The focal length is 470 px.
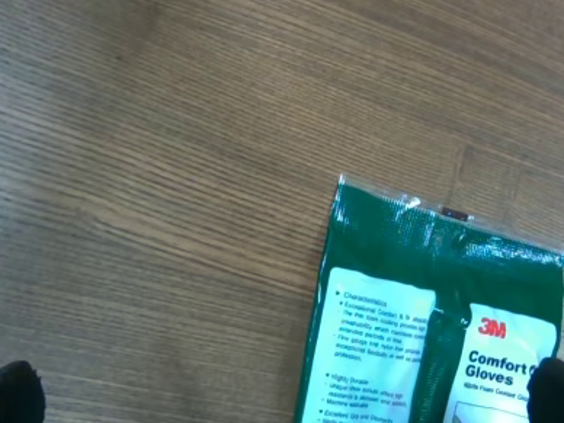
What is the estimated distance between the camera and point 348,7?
23.6 cm

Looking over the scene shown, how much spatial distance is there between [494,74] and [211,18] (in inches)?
6.06

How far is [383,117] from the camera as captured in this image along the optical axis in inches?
9.27

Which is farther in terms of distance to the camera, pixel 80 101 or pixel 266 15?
pixel 266 15

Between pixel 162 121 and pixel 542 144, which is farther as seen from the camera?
pixel 542 144

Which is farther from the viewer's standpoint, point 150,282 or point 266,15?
point 266,15

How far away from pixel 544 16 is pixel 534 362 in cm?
19.3

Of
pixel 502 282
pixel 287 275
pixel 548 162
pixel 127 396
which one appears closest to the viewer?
pixel 127 396

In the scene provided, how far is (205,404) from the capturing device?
0.200 metres

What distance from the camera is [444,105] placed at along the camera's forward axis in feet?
0.806

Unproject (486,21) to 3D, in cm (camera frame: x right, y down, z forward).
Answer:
(11.2, -10.4, 25.8)

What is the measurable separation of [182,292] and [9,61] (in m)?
0.118

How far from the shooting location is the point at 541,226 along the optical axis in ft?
0.835

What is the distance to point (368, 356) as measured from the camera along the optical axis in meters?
0.207

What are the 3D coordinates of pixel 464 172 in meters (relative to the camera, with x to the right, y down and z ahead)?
(0.095, -0.020, 0.245)

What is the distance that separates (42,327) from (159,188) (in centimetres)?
7.2

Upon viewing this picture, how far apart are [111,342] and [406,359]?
5.05 inches

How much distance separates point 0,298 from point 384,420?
168 mm

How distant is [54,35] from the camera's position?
19.9cm

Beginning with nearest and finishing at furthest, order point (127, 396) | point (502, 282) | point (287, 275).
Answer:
point (127, 396) < point (287, 275) < point (502, 282)

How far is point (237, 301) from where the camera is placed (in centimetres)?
20.8

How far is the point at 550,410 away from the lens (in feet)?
0.278

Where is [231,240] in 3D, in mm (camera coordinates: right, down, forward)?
(-22, 13, 210)
